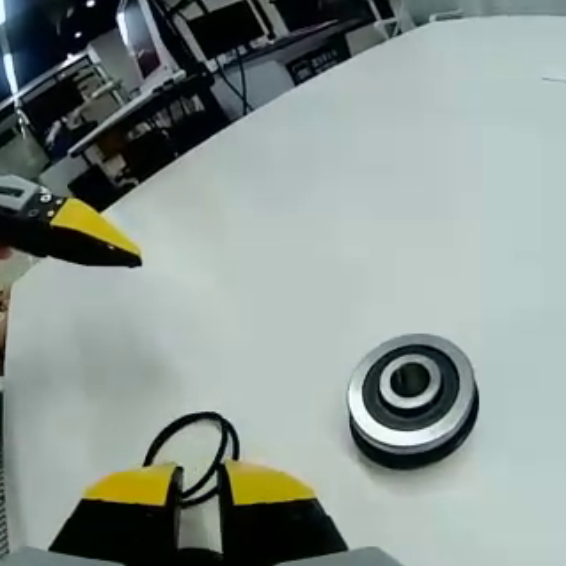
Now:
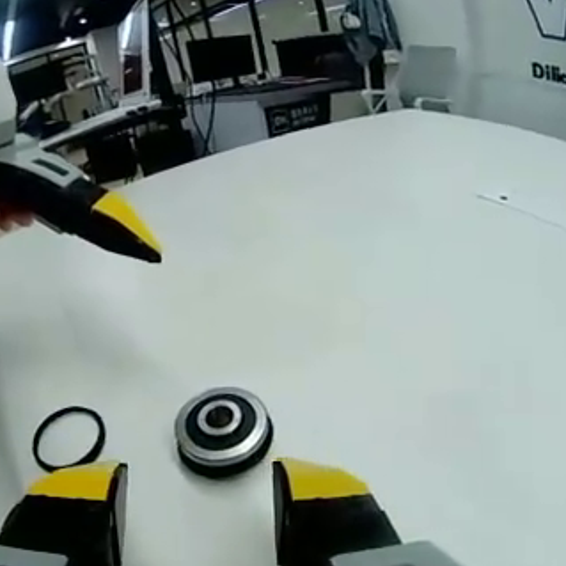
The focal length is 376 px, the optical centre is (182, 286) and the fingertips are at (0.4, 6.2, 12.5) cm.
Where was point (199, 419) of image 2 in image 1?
[382, 385]
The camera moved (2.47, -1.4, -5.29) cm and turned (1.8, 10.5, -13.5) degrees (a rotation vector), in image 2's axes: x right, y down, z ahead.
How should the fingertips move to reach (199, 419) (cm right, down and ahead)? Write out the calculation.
Same point in image 1: (382, 385)
Lens distortion: too large to triangulate
Depth by eye ≈ 15.8 cm
Right of the camera ≈ 0.7 cm
Down from the camera ≈ 5.8 cm
Offset = (right, down, depth) − fingertips = (0.7, 5.8, 15.8) − (0.4, 6.2, 12.5) = (0.3, -0.4, 3.3) cm
Would the fingertips close on that exact spot? no
